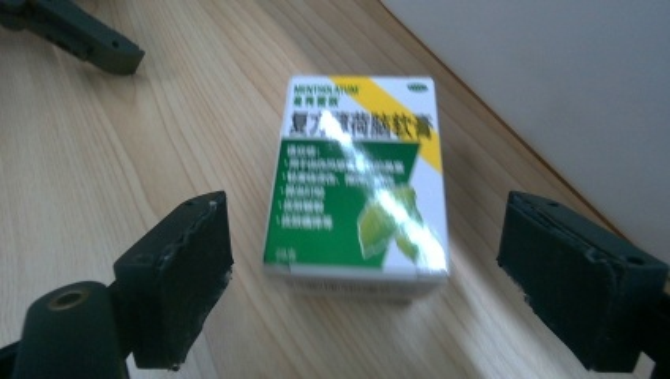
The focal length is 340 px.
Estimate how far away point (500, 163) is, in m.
0.14
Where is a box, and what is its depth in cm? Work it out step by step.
Position in the image: (356, 236)
Endpoints: (273, 185), (442, 188)
Span in pixels = √((442 - 273)² + (188 - 185)²) = 169 px
Actual span ≈ 4.5 cm
Depth = focal length · actual span / span in pixels = 340 · 4.5 / 169 = 9.1 cm
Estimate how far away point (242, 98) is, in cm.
16.6
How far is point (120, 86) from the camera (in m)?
0.17
